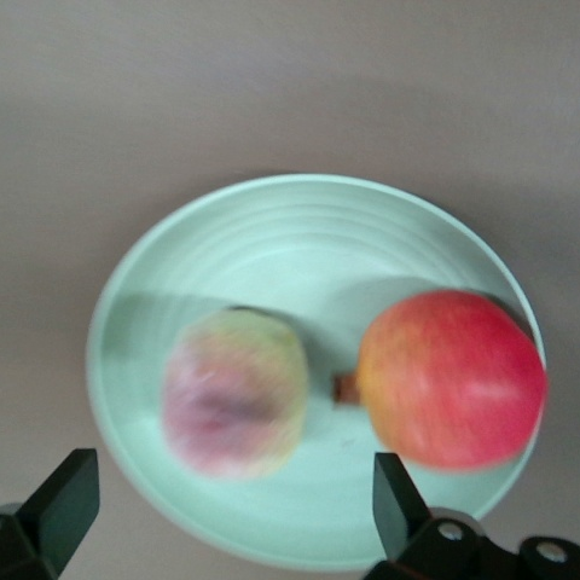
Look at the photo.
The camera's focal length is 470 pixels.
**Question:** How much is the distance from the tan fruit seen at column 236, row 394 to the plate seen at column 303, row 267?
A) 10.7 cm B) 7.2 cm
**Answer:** B

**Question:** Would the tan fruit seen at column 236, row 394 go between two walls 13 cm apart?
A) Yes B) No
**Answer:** A

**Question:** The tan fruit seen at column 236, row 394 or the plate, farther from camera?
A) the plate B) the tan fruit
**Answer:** A

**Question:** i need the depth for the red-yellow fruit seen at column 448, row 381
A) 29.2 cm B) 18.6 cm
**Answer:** B

